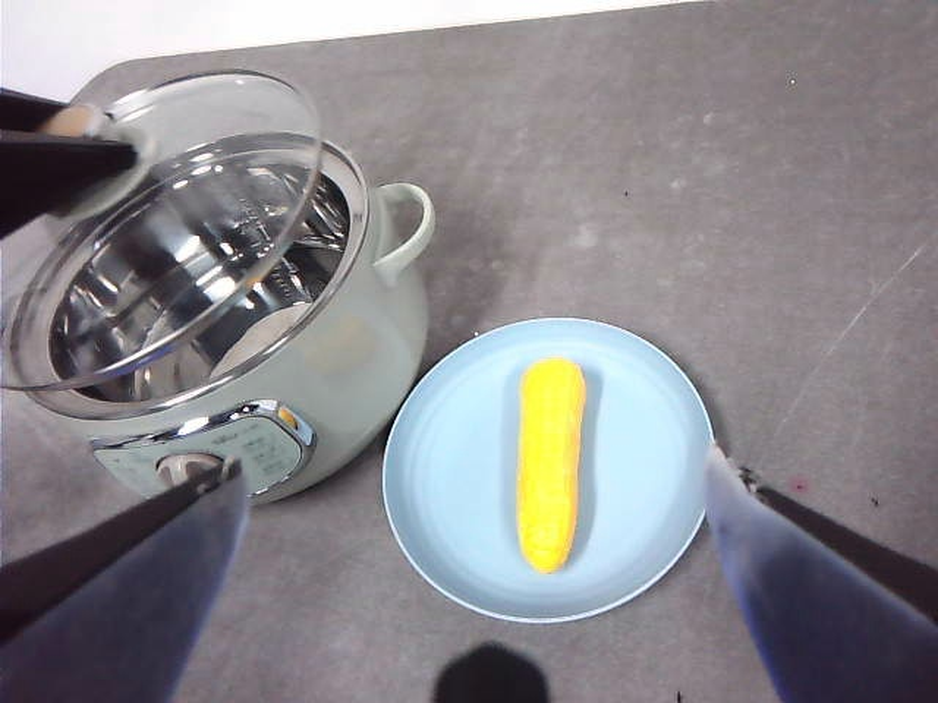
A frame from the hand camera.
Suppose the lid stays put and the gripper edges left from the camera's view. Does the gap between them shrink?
Yes.
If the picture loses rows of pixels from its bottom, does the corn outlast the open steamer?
No.
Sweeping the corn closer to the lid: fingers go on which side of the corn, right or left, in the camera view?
Right.
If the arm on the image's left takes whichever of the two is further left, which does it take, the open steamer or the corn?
The open steamer.
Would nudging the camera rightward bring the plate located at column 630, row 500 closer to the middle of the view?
Yes.
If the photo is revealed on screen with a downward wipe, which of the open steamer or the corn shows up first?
The open steamer.
